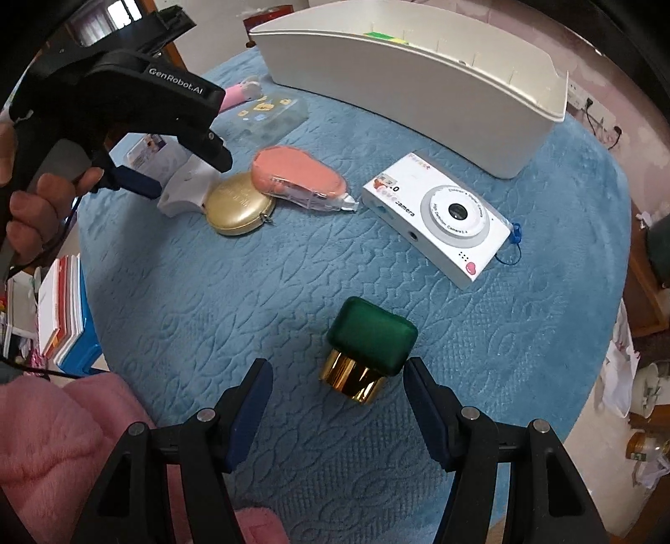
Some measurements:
the white bin at 418,92 camera depth: 14 cm
the green-capped gold bottle at 370,347 compared to the spot at pixel 517,357, nearer: the green-capped gold bottle at 370,347
the spot at pixel 233,435 depth (from camera): 7 cm
viewer distance to the spot at pixel 493,281: 15 cm
distant one of the spot at pixel 396,354, the spot at pixel 458,229: the spot at pixel 458,229
depth reading for the spot at pixel 347,380: 11 cm
range the spot at pixel 196,211 to the spot at pixel 347,380: 17 cm
the spot at pixel 196,211 distance from lens: 18 cm
